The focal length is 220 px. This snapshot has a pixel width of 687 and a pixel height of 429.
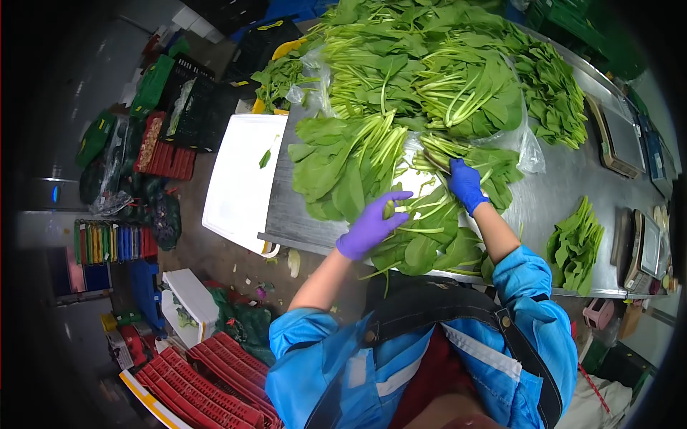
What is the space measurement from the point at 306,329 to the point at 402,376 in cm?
16.8

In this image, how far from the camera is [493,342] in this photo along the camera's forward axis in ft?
0.636

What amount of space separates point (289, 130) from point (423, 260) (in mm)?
564

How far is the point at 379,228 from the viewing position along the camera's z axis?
1.210 feet

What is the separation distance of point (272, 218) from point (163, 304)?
1545 millimetres

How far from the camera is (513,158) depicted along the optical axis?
454mm

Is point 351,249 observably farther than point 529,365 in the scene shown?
Yes

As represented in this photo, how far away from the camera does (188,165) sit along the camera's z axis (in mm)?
1545

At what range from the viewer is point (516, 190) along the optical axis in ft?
1.601

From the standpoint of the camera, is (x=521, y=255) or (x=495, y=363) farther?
(x=521, y=255)

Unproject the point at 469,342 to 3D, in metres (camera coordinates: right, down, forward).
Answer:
(0.120, 0.118, 0.183)

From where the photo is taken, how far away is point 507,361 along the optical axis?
141 millimetres

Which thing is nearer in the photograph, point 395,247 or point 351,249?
point 351,249

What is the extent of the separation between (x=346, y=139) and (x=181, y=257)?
7.355 feet

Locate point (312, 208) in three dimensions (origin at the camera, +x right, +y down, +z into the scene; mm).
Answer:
(-113, -56, 604)

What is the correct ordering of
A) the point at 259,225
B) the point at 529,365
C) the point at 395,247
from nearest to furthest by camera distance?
the point at 529,365
the point at 395,247
the point at 259,225

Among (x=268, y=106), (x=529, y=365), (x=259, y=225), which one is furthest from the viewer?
(x=268, y=106)

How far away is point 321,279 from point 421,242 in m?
0.279

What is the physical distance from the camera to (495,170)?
46.5cm

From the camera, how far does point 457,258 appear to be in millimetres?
508

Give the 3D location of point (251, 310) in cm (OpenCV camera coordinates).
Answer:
(-65.6, 53.0, 125.1)

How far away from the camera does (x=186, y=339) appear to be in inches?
46.85

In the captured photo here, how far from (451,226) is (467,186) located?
0.115 meters
